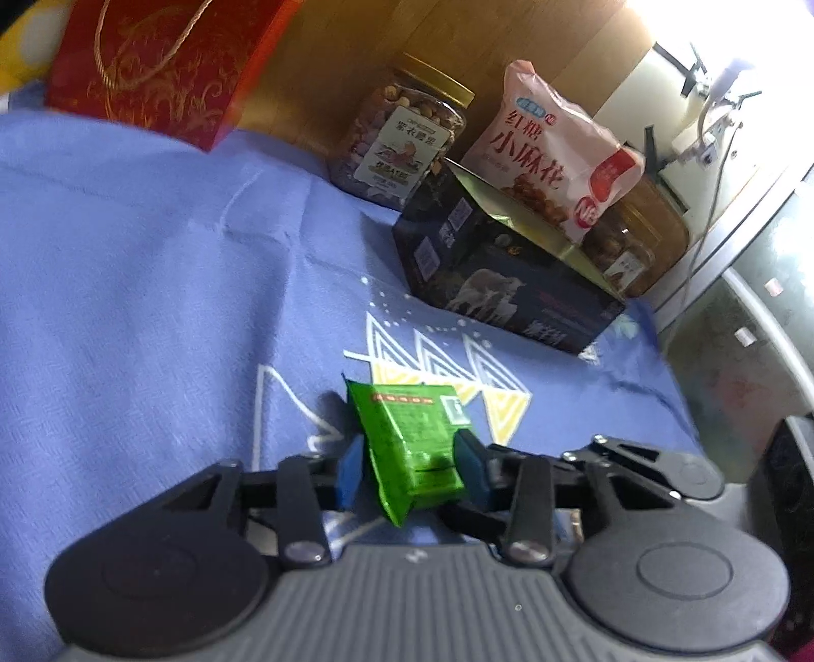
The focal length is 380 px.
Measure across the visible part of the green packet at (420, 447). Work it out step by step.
Actual size ~ 5.1 cm
Edge pixels: (402, 384), (438, 505)
Size in pixels = sqrt((438 - 402)**2 + (505 - 384)**2) = 126 px
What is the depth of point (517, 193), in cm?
39.5
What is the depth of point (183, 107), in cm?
21.9
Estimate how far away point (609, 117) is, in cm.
39.9
